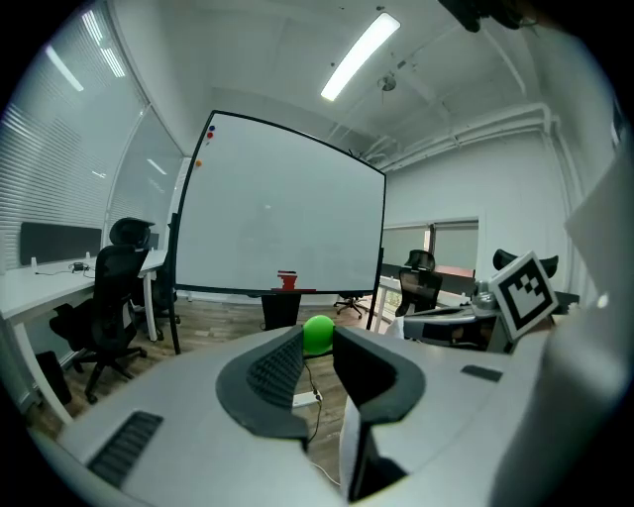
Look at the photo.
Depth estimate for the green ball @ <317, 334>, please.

approximately 11 cm

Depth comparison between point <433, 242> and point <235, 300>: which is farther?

point <235, 300>

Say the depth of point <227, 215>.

approximately 61 cm

